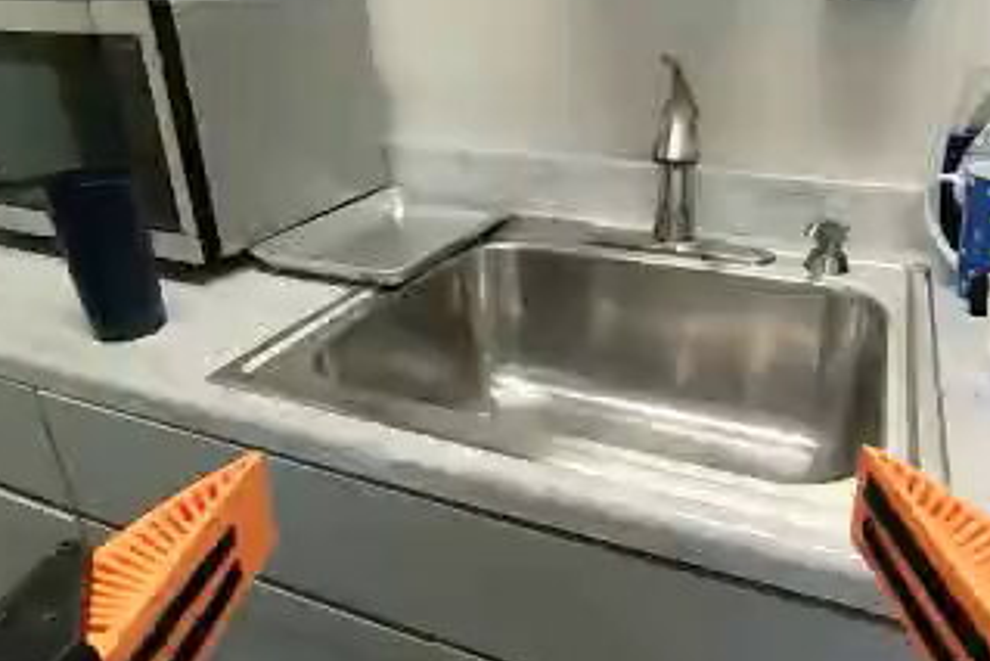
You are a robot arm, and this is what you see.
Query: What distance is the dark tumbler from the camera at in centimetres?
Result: Approx. 67.6 centimetres.
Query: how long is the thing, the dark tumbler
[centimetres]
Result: Approx. 16.5 centimetres.
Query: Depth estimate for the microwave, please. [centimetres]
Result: Approx. 86.7 centimetres.
